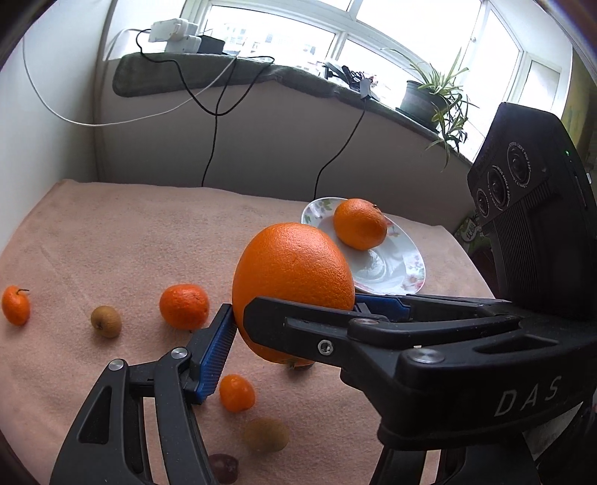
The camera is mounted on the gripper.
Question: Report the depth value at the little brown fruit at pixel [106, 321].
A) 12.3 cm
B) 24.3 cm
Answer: A

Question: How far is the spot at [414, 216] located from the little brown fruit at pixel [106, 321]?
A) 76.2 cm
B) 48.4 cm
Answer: A

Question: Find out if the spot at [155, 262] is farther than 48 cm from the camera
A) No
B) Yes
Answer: A

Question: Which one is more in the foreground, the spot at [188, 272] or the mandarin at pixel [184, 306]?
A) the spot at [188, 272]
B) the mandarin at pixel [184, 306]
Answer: B

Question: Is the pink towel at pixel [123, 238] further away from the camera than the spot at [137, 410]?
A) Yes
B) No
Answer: A

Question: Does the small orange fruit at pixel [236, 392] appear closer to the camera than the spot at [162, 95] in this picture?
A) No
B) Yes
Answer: B

